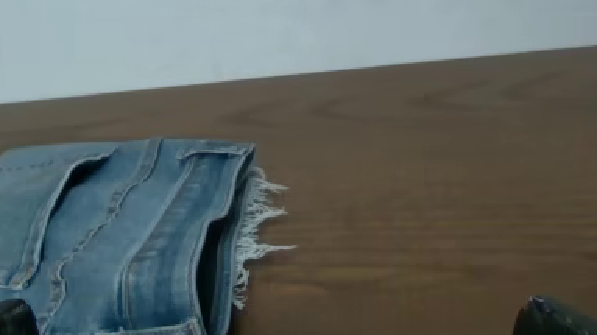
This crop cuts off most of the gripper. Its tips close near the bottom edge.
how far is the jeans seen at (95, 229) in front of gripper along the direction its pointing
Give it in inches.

About 6.8 in along the axis.

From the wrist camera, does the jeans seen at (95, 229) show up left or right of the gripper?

Looks like left.

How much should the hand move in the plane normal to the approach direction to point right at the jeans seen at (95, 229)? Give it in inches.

Move 4.1 in to the left and 4.0 in down.

